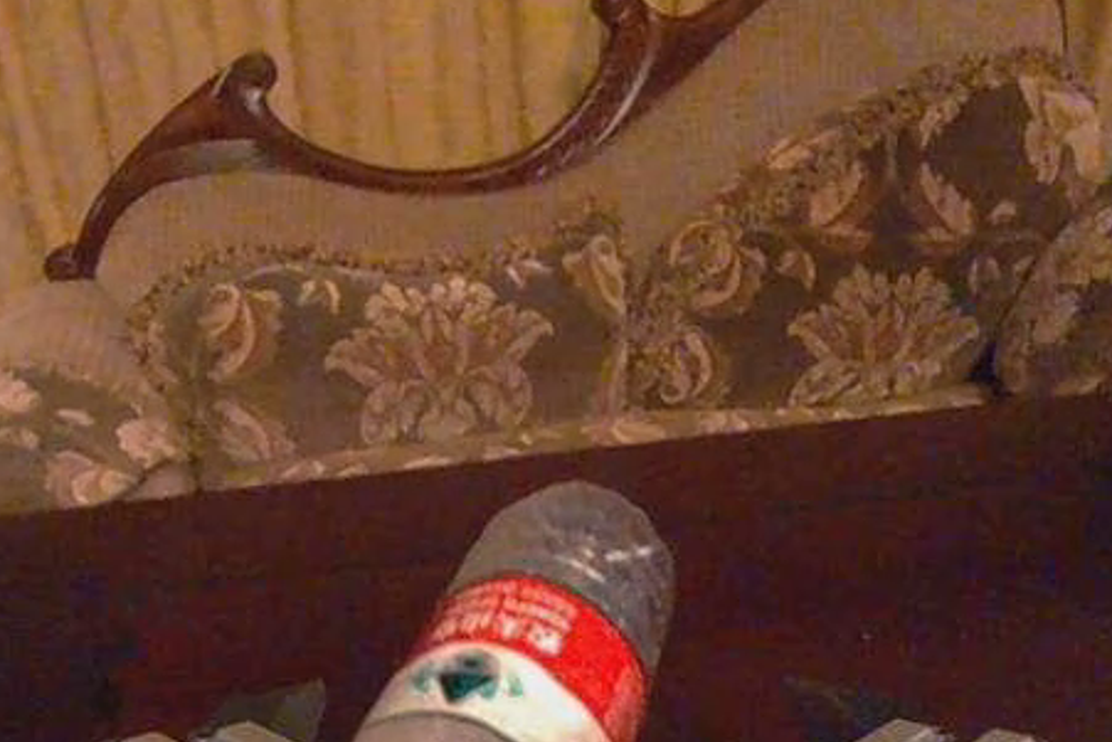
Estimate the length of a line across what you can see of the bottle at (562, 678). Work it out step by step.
Actual span ≈ 6.0 cm
Opposite edges: (440, 602), (639, 726)
Span in pixels = √((639 - 440)² + (726 - 602)²) = 234 px
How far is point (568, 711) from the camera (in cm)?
22.7
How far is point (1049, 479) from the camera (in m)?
0.42
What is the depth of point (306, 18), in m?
1.88
